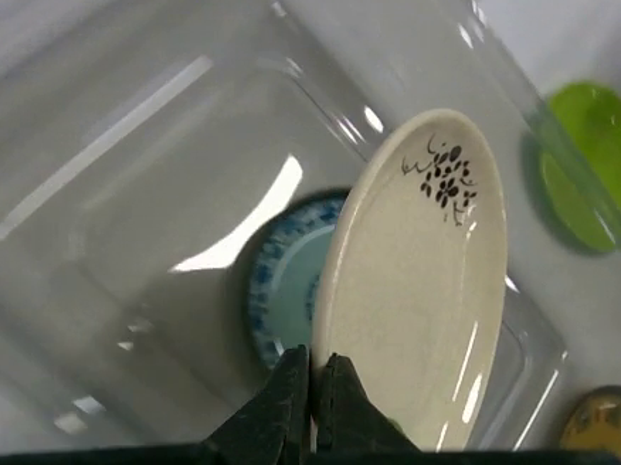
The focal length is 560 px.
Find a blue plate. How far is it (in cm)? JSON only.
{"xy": [284, 279], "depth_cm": 32.5}
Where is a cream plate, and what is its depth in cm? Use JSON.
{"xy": [410, 294], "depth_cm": 17.7}
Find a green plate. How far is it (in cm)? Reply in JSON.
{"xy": [599, 121], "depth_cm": 49.9}
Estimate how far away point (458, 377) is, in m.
0.201
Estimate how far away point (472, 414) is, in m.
0.207
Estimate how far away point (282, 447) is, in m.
0.083
